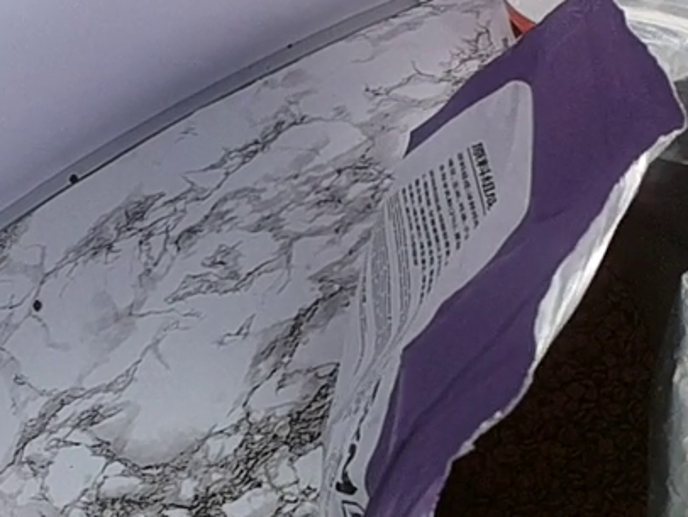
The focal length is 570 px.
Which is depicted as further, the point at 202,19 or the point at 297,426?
the point at 202,19

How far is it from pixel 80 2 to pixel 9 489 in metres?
0.396

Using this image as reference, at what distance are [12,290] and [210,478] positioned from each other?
25.2cm

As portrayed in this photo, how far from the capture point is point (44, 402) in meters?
0.410

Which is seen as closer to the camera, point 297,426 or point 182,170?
point 297,426

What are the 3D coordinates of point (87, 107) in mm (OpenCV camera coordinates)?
(-238, -141, 484)

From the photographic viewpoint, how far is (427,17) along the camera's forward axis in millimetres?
546

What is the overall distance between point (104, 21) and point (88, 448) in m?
0.346

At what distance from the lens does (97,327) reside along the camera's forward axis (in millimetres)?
433

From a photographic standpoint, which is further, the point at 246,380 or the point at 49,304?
the point at 49,304

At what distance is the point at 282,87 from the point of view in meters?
0.520

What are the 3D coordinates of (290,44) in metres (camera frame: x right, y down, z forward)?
(-0.054, -0.216, 0.551)

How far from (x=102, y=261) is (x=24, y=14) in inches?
8.54

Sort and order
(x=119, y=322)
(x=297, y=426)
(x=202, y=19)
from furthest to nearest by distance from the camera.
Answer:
(x=202, y=19)
(x=119, y=322)
(x=297, y=426)

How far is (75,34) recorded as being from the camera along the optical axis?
1.367 ft

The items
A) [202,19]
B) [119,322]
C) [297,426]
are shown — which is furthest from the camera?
[202,19]

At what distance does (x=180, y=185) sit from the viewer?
19.02 inches

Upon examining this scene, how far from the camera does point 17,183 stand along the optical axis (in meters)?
0.499

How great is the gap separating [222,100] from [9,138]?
0.205m

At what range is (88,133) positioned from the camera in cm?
50.7

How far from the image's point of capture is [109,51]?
450 millimetres

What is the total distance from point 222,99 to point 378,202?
188 millimetres

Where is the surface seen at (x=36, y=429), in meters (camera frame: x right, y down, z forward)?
(-0.248, 0.137, 0.401)
